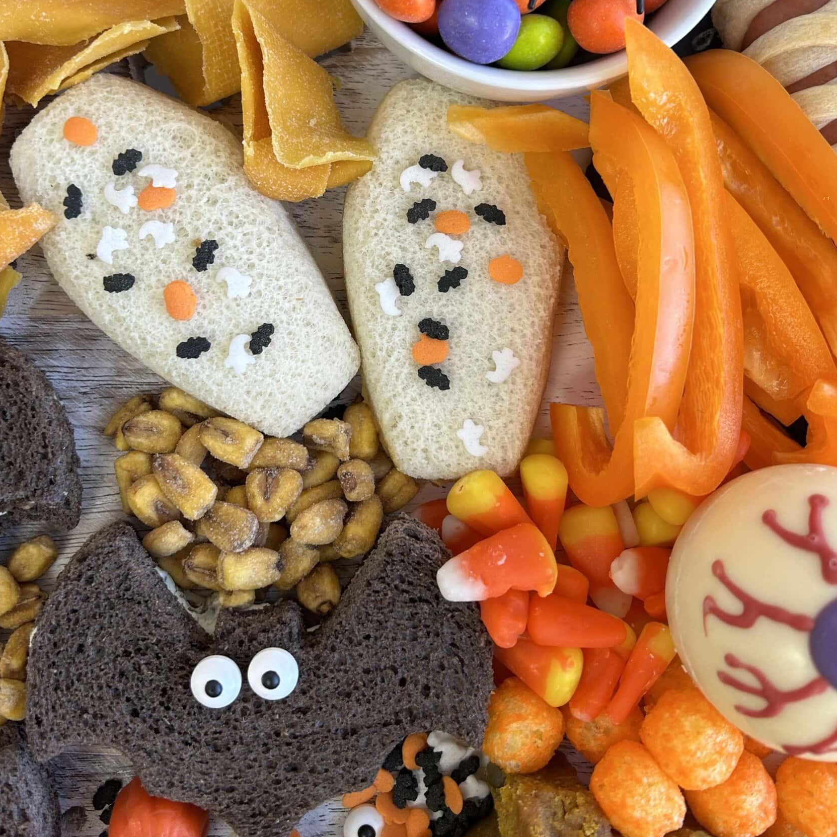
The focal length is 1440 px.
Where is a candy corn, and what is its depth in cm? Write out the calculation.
Position in the image: (499, 565)
Edges: (437, 581), (551, 552)
Size in the image = √((551 − 437)² + (581 − 552)²) = 118 px
Real size ≈ 2.2 cm
Distance = focal length × real size ÷ size in the image = 1440 × 2.2 ÷ 118 = 26.8 cm
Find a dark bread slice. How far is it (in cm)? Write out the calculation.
Position in the image: (255, 739)
Edges: (27, 685), (491, 673)
Size in the image = √((491 − 27)² + (685 − 673)²) = 464 px
Real size ≈ 8.9 cm
Distance = focal length × real size ÷ size in the image = 1440 × 8.9 ÷ 464 = 27.6 cm
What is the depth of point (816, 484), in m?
0.257
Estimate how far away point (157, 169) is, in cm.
28.1
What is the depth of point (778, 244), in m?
0.286
